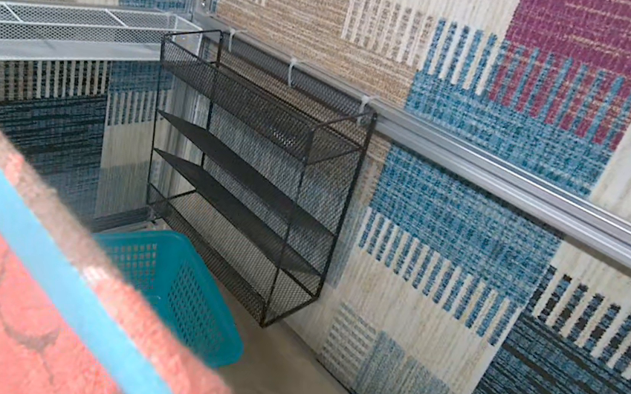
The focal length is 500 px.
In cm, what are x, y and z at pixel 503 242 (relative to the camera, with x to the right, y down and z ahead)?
(20.1, 4.7, 64.9)

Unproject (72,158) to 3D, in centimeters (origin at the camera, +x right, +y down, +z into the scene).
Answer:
(-44.3, -6.5, 84.1)

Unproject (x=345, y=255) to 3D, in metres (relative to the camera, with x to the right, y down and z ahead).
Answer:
(0.034, 0.081, 0.797)

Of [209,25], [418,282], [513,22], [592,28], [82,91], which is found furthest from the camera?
[209,25]

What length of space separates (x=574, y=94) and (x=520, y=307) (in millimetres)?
228

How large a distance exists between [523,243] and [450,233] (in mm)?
80

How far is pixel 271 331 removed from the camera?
84.1 cm

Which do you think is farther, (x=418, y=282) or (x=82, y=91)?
(x=82, y=91)

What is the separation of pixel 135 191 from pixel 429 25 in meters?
0.64

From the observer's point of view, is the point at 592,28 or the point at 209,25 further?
the point at 209,25

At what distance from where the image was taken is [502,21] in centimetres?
59.3

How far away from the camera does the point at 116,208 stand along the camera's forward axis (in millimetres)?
975

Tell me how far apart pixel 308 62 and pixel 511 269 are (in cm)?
36.3

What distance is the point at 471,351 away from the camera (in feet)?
2.29

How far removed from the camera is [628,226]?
565mm

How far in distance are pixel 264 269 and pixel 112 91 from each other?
39.8 centimetres

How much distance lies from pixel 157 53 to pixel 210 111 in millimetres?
146

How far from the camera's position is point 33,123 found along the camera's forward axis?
75.1cm

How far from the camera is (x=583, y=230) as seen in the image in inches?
22.67

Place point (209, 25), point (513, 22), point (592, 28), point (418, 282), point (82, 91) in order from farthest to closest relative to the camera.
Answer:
point (209, 25), point (82, 91), point (418, 282), point (513, 22), point (592, 28)

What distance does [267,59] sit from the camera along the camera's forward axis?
78.3 cm

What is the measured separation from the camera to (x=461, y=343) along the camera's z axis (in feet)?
2.31

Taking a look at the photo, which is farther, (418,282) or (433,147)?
(418,282)
